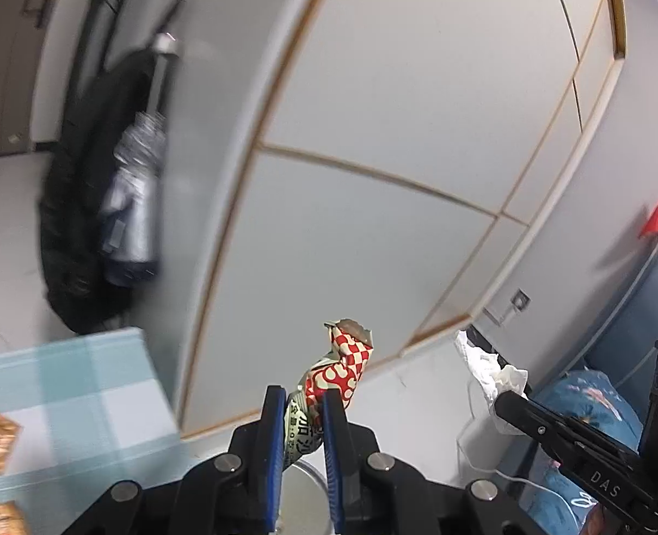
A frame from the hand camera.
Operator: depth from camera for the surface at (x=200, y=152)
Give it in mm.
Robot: Approximately 270 mm.
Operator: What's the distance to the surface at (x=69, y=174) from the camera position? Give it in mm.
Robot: The depth is 281 mm.
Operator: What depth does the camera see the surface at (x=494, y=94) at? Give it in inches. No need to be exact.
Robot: I'd estimate 15 in.
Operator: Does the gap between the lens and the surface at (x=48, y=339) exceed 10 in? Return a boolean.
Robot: True
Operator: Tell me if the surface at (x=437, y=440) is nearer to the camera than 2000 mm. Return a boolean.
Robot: True
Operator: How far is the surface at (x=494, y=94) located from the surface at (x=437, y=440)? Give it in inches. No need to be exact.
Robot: approx 34 in
